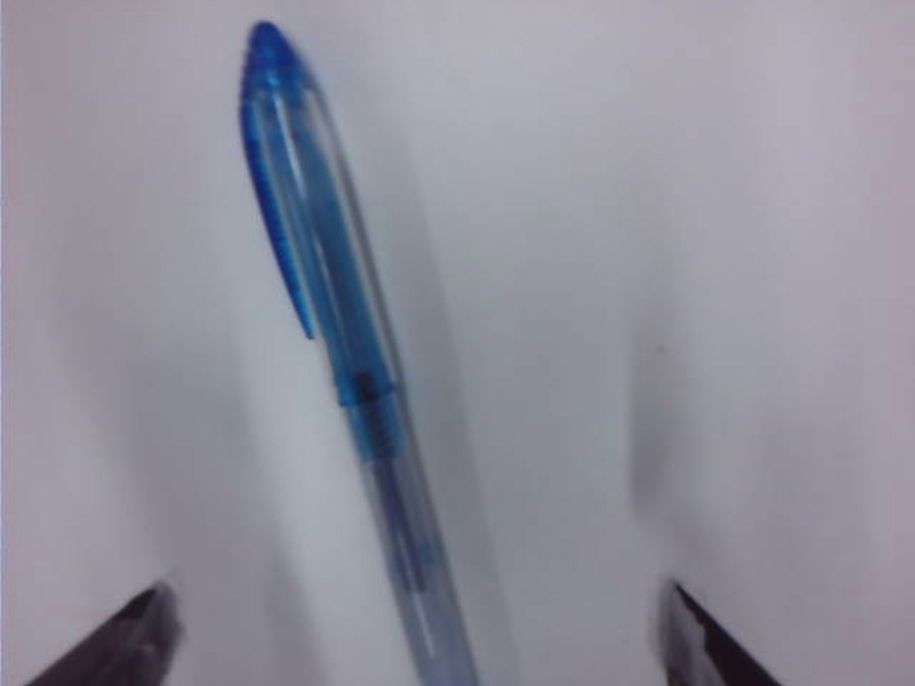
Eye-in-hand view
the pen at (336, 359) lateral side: Left.
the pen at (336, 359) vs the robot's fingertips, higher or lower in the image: Higher.
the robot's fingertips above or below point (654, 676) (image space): Above.
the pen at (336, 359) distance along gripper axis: 4.6 centimetres.
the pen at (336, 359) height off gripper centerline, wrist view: 1.1 centimetres up.
